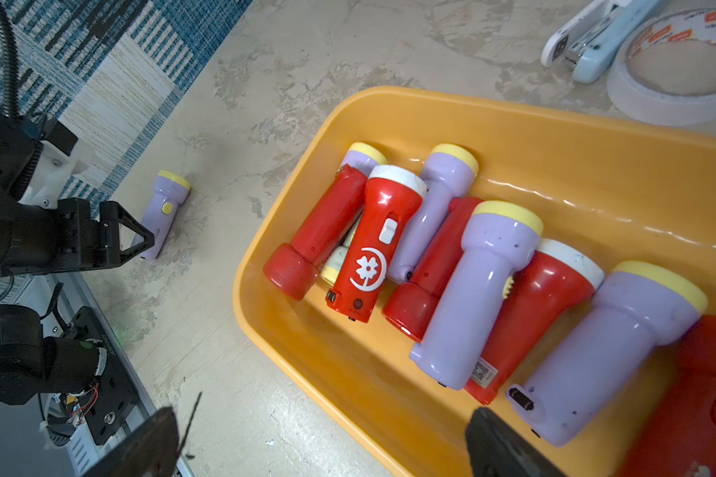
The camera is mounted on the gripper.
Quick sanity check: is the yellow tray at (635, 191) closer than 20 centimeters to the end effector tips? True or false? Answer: false
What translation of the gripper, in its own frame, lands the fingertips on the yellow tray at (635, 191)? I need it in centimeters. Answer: 22.3 centimeters right; 3.2 centimeters up; 15.2 centimeters forward
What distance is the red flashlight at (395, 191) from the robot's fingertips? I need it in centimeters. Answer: 18.0 centimeters
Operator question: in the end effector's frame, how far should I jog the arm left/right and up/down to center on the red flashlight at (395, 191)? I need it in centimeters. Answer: 5.4 centimeters right; 2.7 centimeters up
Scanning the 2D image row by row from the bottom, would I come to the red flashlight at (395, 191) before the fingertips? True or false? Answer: false
